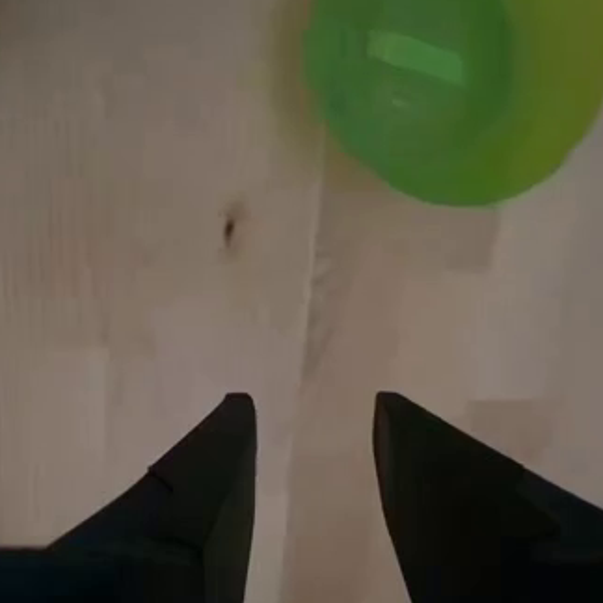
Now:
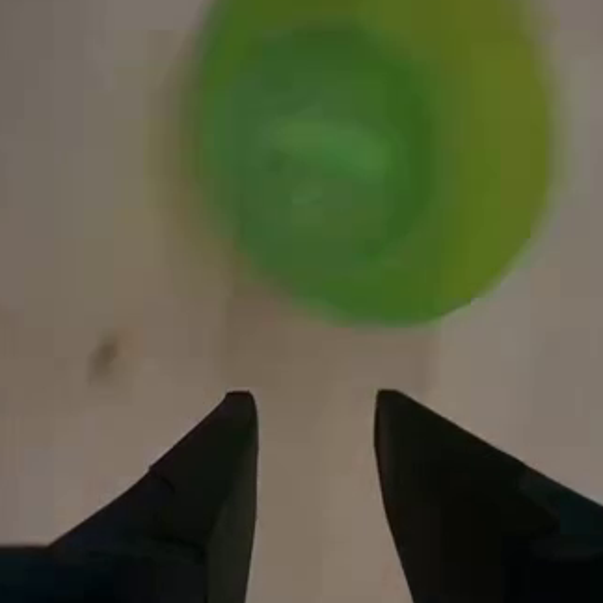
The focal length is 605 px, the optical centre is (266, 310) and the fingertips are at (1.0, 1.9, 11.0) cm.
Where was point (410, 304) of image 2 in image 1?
[477, 190]
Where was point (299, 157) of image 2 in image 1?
[387, 63]
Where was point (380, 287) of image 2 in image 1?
[453, 176]
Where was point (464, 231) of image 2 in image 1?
[528, 130]
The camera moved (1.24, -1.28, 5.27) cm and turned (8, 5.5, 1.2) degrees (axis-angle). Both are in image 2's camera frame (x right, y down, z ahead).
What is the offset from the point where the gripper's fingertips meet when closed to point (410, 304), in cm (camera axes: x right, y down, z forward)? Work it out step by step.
In image 1: (477, 190)
Lens distortion: small
With the camera's turn undone = (477, 190) rotated by (-8, -5.5, -1.2) degrees = (409, 275)
Disparity in y = 275 - 304 = -29 px
Pixels from centre = 275 - 310 = -35 px
Depth = (focal length * move down - pixels from centre * move ahead) / disparity = (605 * (-1.28) - (-35) * 5.27) / (-29) = (-774.4 - (-184.45)) / (-29) = -589.95 / (-29) = 20.3 cm
Right of the camera = (x - centre x) * depth / focal length = (410 - 266) * 20.3 / 605 = 4.8 cm
Down from the camera = (y - centre y) * depth / focal length = (304 - 310) * 20.3 / 605 = -0.2 cm
From the fingertips = (right, down, depth) - fingertips = (4.8, -0.2, 20.3) - (1.0, 1.9, 11.0) = (3.8, -2.1, 9.3) cm
Is that point where the fingertips would close? no
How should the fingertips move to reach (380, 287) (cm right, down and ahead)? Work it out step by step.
In image 1: (453, 176)
Lens distortion: small
With the camera's turn undone = (453, 176) rotated by (-8, -5.5, -1.2) degrees = (386, 262)
Disparity in y = 262 - 287 = -25 px
Pixels from centre = 262 - 310 = -48 px
Depth = (focal length * move down - pixels from centre * move ahead) / disparity = (605 * (-1.28) - (-48) * 5.27) / (-25) = (-774.4 - (-252.96)) / (-25) = -521.44 / (-25) = 20.9 cm
Right of the camera = (x - centre x) * depth / focal length = (380 - 266) * 20.9 / 605 = 3.9 cm
Down from the camera = (y - centre y) * depth / focal length = (287 - 310) * 20.9 / 605 = -0.8 cm
From the fingertips = (right, down, depth) - fingertips = (3.9, -0.8, 20.9) - (1.0, 1.9, 11.0) = (2.9, -2.7, 9.9) cm
Is that point where the fingertips would close? no
